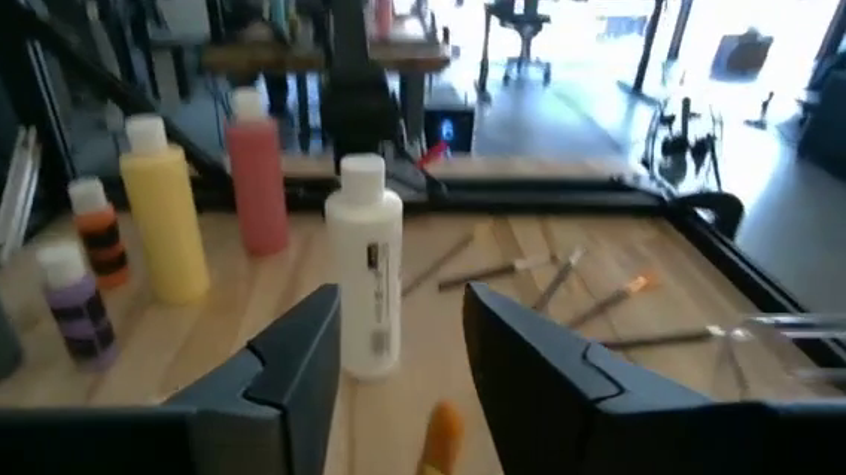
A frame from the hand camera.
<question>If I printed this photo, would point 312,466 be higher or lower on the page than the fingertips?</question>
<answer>lower</answer>
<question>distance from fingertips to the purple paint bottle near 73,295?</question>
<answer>approx. 31.2 cm</answer>
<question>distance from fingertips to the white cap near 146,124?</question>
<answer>approx. 33.5 cm</answer>
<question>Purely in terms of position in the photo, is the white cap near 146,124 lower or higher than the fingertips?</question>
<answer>higher</answer>
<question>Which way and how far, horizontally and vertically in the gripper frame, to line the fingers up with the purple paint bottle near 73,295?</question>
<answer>left 21.4 cm; down 10.8 cm</answer>
